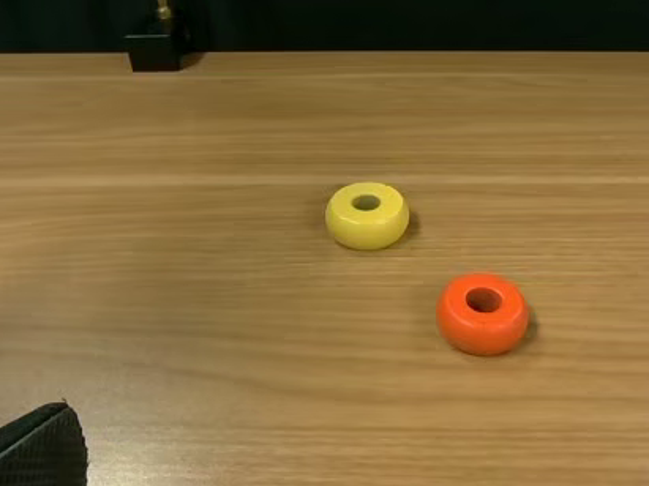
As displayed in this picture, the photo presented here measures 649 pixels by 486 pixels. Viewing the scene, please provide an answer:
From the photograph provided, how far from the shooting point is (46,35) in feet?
2.47

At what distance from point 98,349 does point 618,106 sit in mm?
421

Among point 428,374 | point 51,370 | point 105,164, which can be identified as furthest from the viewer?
point 105,164

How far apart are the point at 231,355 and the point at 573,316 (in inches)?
6.76

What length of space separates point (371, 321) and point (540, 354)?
0.275 ft

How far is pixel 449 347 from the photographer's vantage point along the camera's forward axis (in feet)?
0.97

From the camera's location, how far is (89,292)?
13.59 inches

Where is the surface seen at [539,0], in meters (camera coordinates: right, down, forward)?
(0.236, -0.267, 0.645)

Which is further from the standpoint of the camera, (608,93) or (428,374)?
(608,93)

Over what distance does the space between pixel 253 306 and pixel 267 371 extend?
0.04 meters

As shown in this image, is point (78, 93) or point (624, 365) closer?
point (624, 365)

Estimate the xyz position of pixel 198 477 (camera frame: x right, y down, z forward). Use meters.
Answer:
(-0.050, 0.094, 0.254)

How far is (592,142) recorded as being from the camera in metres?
0.44

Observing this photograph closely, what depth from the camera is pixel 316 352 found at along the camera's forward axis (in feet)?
0.98

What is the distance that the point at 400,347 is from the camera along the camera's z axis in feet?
0.98

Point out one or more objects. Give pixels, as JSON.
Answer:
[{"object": "yellow ring", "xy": [367, 216]}, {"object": "orange ring", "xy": [480, 314]}]

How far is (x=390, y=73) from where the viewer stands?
1.804ft

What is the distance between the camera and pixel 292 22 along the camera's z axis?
2.316 ft
